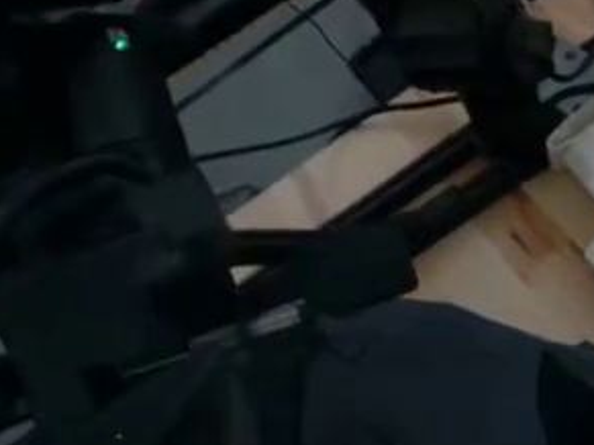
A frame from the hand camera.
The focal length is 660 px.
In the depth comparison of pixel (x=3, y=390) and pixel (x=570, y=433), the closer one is pixel (x=570, y=433).
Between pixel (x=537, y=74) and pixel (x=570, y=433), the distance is 41 cm.
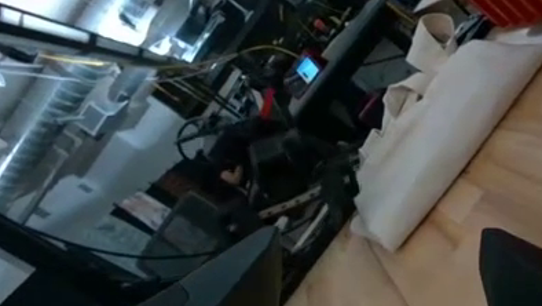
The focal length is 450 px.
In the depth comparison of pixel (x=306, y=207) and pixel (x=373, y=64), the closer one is pixel (x=306, y=207).
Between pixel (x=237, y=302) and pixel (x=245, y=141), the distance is 59 cm.
